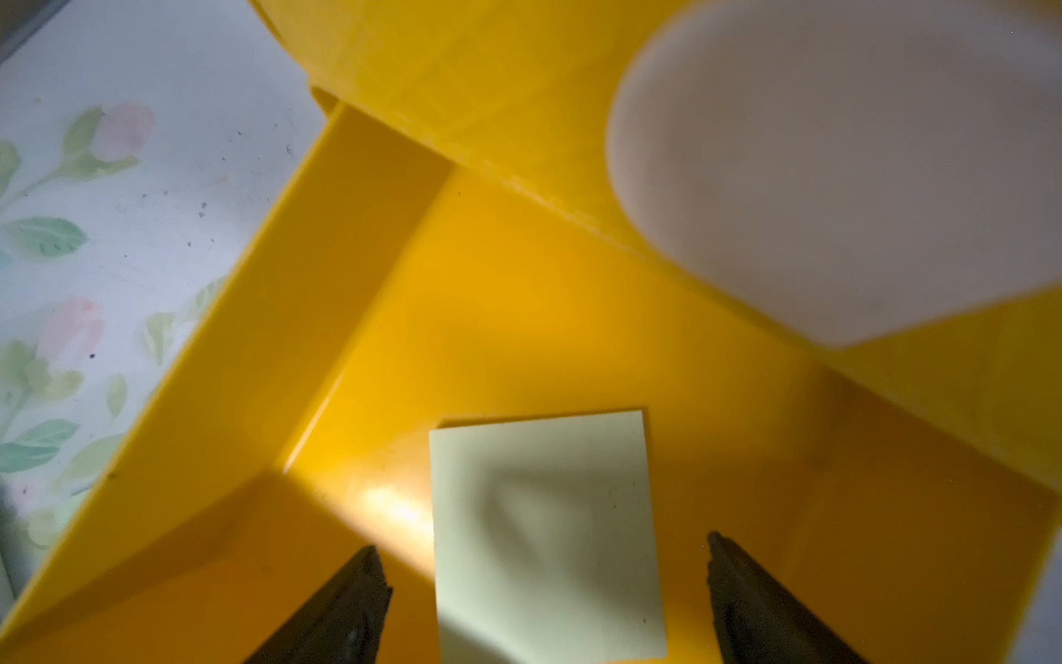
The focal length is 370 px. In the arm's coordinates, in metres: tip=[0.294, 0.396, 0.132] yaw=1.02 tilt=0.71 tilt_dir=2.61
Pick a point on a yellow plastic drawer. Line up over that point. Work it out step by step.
Yellow plastic drawer: pixel (415, 305)
Going straight down, the gripper lands at: (539, 525)
Gap right in the image ≈ -0.048 m
Gap up in the image ≈ 0.073 m
Image right, in the arm's axes = (cos(yaw), sin(yaw)) = (cos(1.02), sin(1.02)) = (0.523, 0.852)
Image up, in the arm's axes = (-sin(yaw), cos(yaw)) = (-0.852, 0.523)
Move = gap right × image right + gap up × image up = -0.048 × (0.523, 0.852) + 0.073 × (-0.852, 0.523) = (-0.087, -0.003) m
New position = tip + move = (0.294, 0.396) + (-0.087, -0.003) = (0.207, 0.393) m
Length of the move = √((-0.087)² + (-0.003)²) = 0.087 m
Already lined up (within 0.02 m)? 0.087 ≥ 0.02, so no
